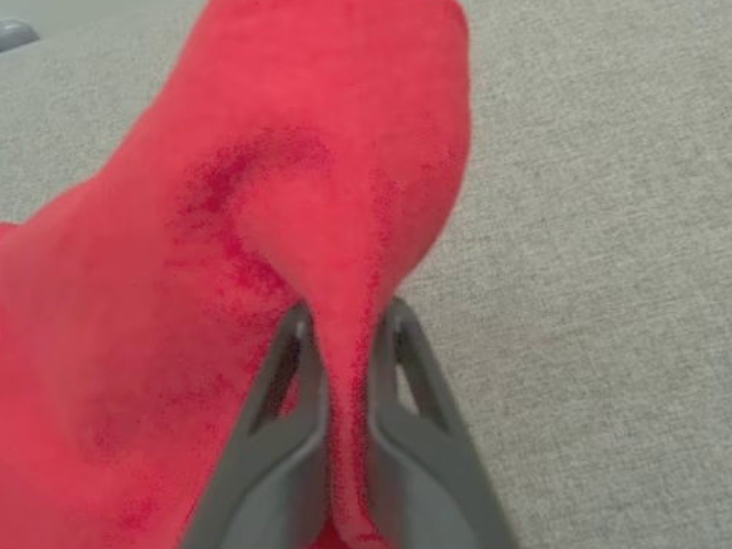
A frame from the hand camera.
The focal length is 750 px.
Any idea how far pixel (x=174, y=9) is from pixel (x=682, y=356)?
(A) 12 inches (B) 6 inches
(A) 12 inches
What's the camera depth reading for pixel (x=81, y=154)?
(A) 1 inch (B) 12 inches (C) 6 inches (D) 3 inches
(B) 12 inches
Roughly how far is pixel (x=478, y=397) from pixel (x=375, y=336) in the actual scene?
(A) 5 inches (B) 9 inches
(A) 5 inches
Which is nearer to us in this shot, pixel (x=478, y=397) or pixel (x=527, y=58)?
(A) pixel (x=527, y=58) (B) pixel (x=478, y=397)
(B) pixel (x=478, y=397)
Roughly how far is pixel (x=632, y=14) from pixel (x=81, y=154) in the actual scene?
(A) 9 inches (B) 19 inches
(A) 9 inches
